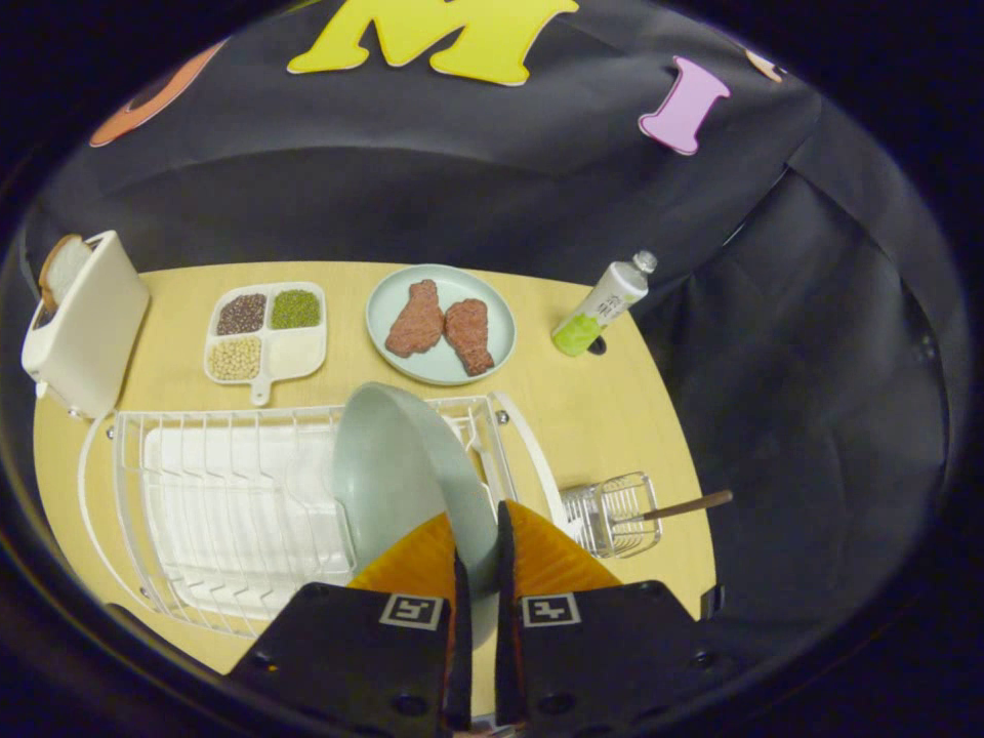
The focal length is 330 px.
(1) To pick up the light green dish at [433, 367], how wide is it across?
1. 4.2 inches
2. 8.2 inches
Solution: 2.
(2) What's the distance from my viewpoint to the bottle?
1. 14.7 inches
2. 10.4 inches
3. 20.7 inches
Solution: 1.
(3) Work out how far the light green dish at [433, 367] is from the camera's viewpoint.
1. 10.0 inches
2. 16.4 inches
Solution: 2.
